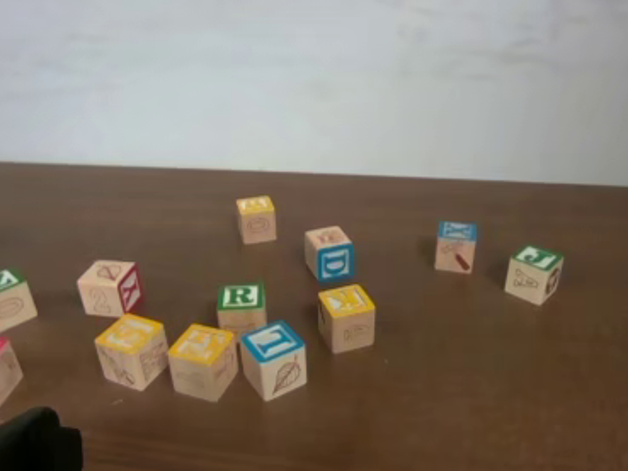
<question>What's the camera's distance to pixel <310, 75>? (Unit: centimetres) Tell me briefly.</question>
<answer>The depth is 60.2 cm.</answer>
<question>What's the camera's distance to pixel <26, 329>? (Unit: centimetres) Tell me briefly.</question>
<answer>The depth is 40.4 cm.</answer>
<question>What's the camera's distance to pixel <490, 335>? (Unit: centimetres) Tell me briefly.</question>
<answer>The depth is 38.9 cm.</answer>
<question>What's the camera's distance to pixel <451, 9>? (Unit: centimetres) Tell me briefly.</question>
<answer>The depth is 55.1 cm.</answer>
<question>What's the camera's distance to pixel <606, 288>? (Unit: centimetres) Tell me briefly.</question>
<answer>The depth is 43.9 cm.</answer>
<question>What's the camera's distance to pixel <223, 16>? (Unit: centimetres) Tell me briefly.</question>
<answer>The depth is 58.2 cm.</answer>
